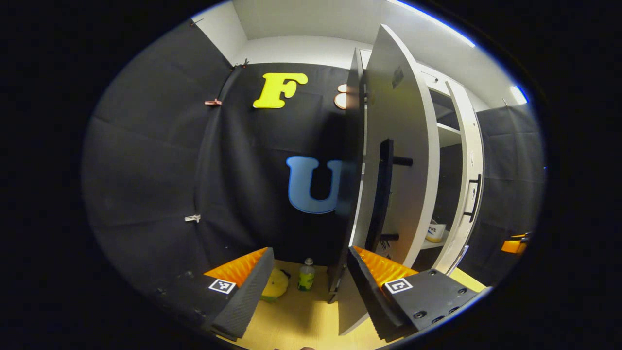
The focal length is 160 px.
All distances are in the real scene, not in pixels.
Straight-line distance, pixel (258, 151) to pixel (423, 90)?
28.3 in.
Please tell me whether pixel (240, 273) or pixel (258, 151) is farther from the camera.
Pixel (258, 151).
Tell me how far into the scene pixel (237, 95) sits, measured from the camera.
28.5 in.
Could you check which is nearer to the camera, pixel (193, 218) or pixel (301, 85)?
Pixel (193, 218).
